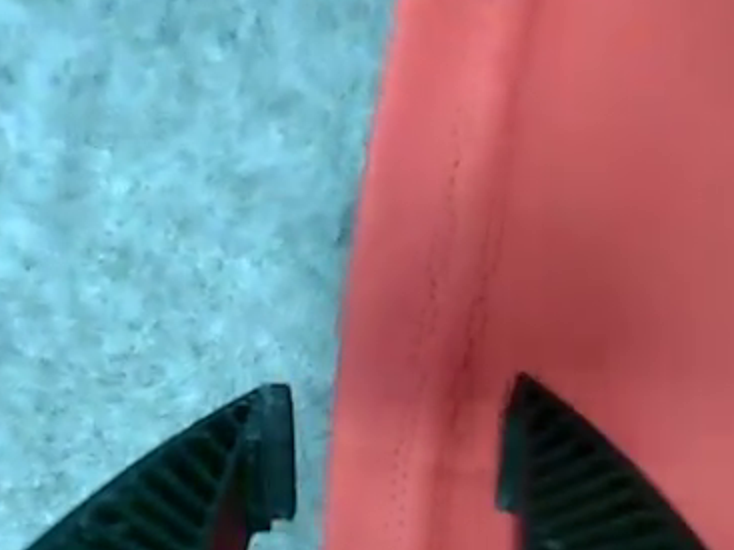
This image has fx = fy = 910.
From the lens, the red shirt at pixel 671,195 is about 0.12 meters away.
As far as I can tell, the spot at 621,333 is 0.13 meters from the camera.
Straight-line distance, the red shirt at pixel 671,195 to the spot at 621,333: 0.02 meters.
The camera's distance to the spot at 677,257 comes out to 0.13 meters.
